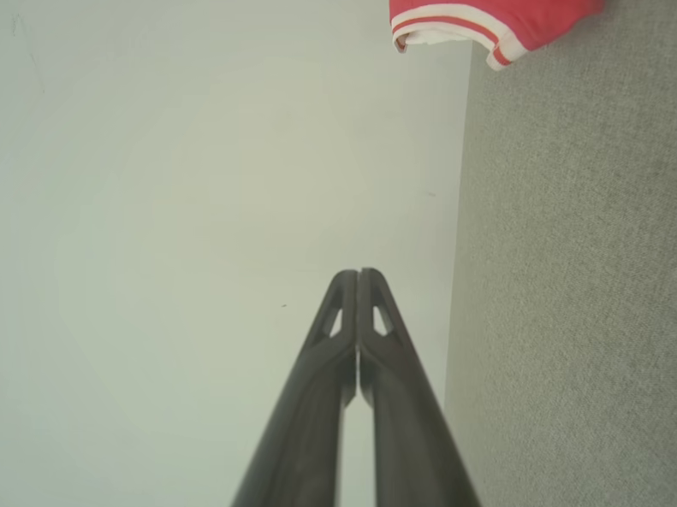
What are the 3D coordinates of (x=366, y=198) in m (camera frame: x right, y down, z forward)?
(0.040, -0.076, 0.586)

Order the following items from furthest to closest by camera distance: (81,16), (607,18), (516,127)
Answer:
(81,16), (516,127), (607,18)

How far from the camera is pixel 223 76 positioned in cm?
53.6

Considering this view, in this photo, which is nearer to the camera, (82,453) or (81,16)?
(81,16)

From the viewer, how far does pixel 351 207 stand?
1.927 feet

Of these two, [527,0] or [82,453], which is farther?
[82,453]

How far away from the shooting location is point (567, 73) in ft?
0.71

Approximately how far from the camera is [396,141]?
0.56 meters

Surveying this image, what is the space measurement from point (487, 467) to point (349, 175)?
0.39 meters

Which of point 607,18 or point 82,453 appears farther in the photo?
point 82,453

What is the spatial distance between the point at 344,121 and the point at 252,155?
0.420ft

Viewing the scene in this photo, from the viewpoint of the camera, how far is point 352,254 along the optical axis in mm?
612

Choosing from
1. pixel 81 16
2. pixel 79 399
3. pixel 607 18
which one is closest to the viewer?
pixel 607 18

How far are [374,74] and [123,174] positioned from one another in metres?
0.34

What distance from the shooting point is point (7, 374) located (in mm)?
654

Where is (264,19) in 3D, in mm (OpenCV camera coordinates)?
(-88, -282, 523)

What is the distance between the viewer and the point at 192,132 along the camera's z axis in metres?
0.55

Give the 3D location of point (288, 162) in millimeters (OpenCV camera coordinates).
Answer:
(-66, -120, 569)

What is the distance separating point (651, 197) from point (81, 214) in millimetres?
624

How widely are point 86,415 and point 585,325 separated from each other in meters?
0.75

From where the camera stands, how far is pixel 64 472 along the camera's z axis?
71.6 cm

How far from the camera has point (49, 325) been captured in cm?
63.0

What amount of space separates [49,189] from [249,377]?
37.6 cm
